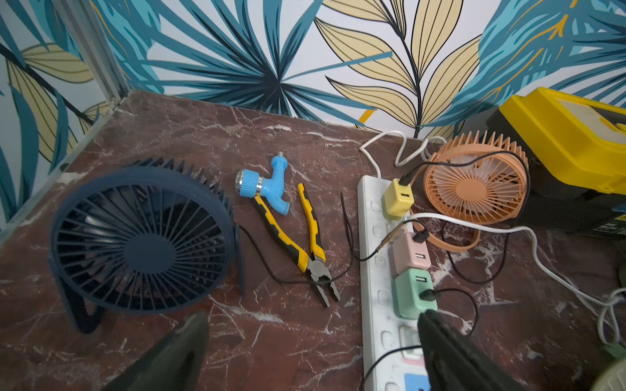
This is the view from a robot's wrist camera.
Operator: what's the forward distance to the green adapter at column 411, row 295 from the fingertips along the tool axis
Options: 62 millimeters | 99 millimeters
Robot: 99 millimeters
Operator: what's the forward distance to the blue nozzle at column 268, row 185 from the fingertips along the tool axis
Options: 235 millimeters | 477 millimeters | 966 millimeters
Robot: 235 millimeters
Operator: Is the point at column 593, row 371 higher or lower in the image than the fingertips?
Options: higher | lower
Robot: lower
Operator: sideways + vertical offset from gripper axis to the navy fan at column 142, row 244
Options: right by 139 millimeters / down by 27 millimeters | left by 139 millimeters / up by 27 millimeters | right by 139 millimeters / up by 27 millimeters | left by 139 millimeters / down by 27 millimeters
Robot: left by 139 millimeters / down by 27 millimeters
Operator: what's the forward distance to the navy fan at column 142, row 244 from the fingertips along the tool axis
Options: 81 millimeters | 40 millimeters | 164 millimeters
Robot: 81 millimeters
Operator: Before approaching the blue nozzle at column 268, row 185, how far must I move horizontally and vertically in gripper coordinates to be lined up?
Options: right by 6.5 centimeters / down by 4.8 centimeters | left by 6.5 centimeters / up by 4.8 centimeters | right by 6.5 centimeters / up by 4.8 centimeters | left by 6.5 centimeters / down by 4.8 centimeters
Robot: left by 6.5 centimeters / down by 4.8 centimeters
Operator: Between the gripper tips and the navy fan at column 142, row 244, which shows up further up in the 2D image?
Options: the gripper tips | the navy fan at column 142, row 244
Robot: the navy fan at column 142, row 244
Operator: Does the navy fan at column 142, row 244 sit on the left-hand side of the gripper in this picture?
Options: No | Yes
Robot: Yes
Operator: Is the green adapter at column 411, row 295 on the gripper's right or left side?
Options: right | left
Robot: right
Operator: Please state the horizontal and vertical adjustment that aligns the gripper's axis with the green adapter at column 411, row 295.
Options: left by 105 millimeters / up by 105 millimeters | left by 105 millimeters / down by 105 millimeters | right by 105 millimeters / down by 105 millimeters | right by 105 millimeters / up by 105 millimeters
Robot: right by 105 millimeters / down by 105 millimeters
